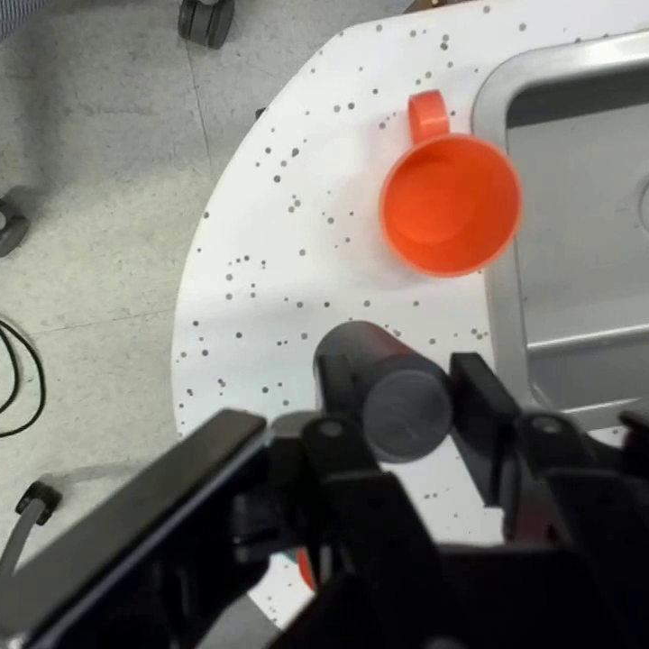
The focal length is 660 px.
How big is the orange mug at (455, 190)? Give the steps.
Real size ≈ 5.6 cm
Endpoints: (430, 274), (471, 137)
Apparent size = √((471 - 430)² + (274 - 137)²) = 143 px
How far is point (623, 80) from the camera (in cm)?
33.7
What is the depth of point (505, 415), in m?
0.128
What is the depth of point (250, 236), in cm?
30.6
